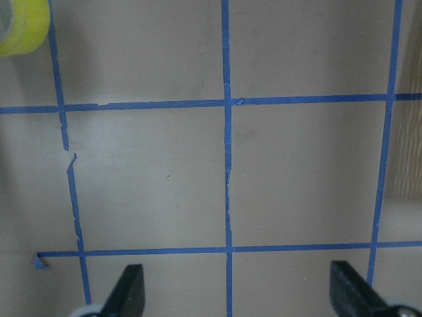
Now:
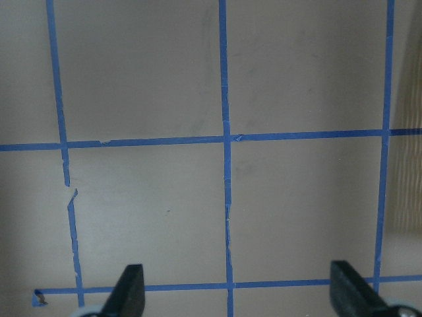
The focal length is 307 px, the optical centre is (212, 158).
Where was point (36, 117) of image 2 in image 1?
[32, 78]
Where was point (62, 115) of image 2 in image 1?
[59, 76]
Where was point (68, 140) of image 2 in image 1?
[65, 103]
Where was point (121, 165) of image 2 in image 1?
[120, 129]
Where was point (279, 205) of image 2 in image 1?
[280, 170]
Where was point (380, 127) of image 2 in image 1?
[385, 92]
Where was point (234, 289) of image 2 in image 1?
[233, 253]
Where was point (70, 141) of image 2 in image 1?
[67, 104]
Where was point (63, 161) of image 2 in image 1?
[61, 124]
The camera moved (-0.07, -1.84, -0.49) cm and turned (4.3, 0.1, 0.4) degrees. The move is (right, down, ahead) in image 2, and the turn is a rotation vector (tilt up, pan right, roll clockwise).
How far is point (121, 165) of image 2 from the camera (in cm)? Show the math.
Match in image 1: (120, 129)
Lens distortion: small
Corrected for the turn = (120, 129) rotated by (-4.3, -0.1, -0.4) degrees = (120, 153)
Shift in y = 153 - 165 = -12 px
Pixels from centre = 153 - 158 = -5 px
Depth = (focal length × move down - pixels from centre × move ahead) / shift = (307 × (-1.84) - (-5) × (-0.49)) / (-12) = (-564.88 - 2.45) / (-12) = -567.33 / (-12) = 47.3 cm
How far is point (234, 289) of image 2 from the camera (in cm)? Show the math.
Match in image 1: (233, 253)
Lens distortion: small
Corrected for the turn = (233, 253) rotated by (-4.3, -0.1, -0.4) degrees = (234, 279)
Shift in y = 279 - 289 = -10 px
Pixels from centre = 279 - 158 = 121 px
Depth = (focal length × move down - pixels from centre × move ahead) / shift = (307 × (-1.84) - 121 × (-0.49)) / (-10) = (-564.88 - (-59.29)) / (-10) = -505.59 / (-10) = 50.6 cm
